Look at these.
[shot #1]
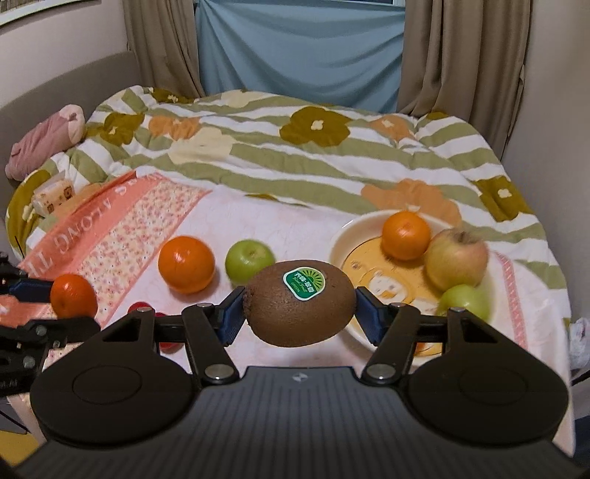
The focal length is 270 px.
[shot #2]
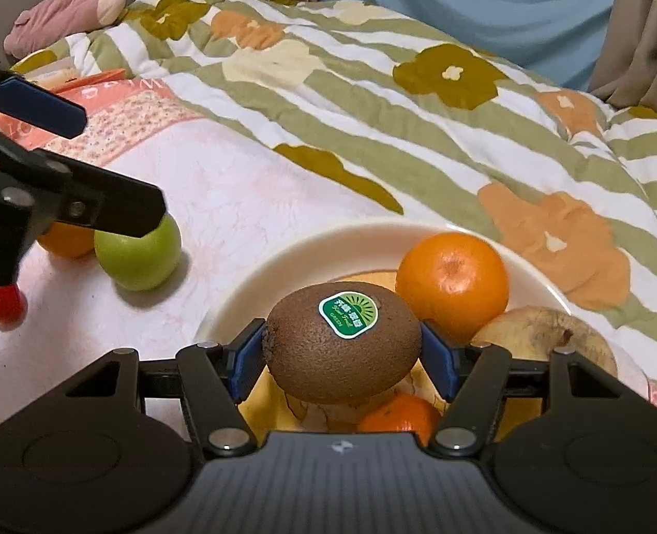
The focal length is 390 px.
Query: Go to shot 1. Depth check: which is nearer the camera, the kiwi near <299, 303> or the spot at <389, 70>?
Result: The nearer one is the kiwi near <299, 303>.
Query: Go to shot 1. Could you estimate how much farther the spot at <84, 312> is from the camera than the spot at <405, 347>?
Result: By about 0.061 m.
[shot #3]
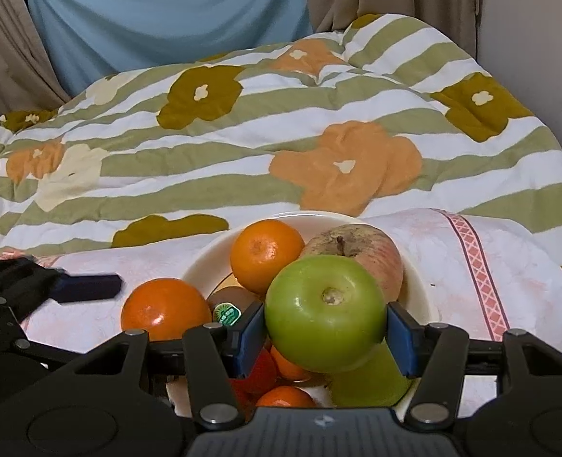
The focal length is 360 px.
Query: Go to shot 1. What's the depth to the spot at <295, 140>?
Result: 0.905 m or so.
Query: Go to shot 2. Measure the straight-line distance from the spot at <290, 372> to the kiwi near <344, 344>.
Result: They're about 0.020 m apart.
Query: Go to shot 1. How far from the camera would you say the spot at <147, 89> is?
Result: The spot at <147, 89> sits about 1.159 m away.
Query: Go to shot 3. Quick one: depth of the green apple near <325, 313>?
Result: Maybe 0.119 m.
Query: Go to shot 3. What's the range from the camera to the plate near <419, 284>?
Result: Roughly 0.232 m from the viewpoint.
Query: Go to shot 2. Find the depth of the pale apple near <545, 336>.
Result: It's 0.136 m away.
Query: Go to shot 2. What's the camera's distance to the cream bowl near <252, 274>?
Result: Looks like 0.189 m.
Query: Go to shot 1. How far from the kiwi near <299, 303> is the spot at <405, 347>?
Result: approx 0.058 m
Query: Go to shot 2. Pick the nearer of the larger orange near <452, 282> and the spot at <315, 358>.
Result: The spot at <315, 358>, I think.
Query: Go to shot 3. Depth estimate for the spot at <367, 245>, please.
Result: Around 0.215 m.
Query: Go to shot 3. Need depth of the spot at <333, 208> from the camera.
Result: Somewhere near 0.590 m.
